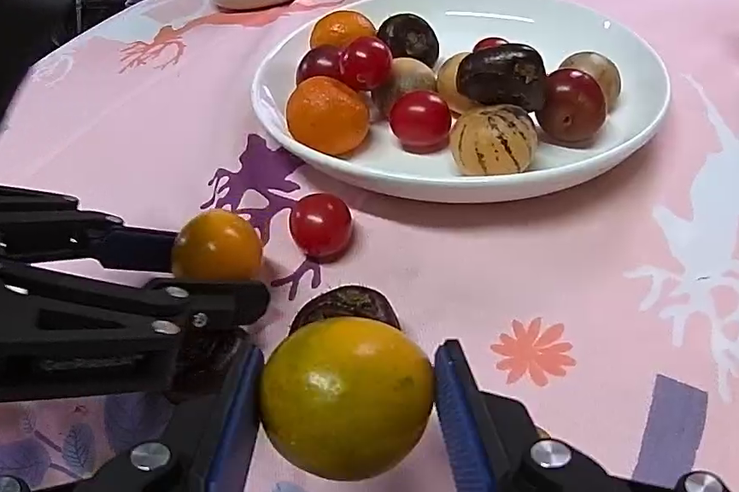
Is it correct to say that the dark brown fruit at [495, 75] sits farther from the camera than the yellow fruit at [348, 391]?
yes
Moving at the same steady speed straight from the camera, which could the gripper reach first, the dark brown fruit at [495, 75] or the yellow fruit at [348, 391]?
the yellow fruit
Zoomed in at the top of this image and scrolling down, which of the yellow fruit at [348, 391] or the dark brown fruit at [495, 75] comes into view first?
the dark brown fruit
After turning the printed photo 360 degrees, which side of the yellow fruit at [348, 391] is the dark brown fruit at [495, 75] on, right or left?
right
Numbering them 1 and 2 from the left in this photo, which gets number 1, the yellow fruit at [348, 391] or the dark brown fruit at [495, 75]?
the yellow fruit
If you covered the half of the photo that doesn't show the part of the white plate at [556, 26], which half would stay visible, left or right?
right
